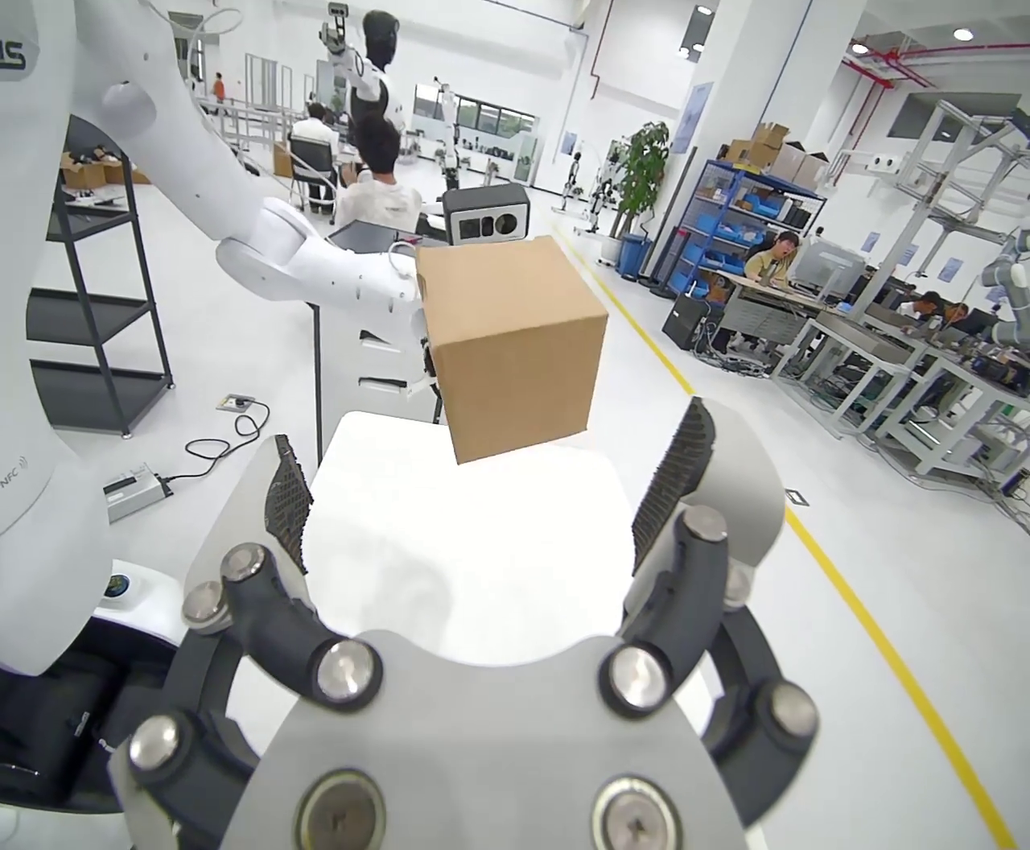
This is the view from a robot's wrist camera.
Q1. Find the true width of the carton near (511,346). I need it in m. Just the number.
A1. 0.082

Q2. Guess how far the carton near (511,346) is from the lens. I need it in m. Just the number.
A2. 0.177

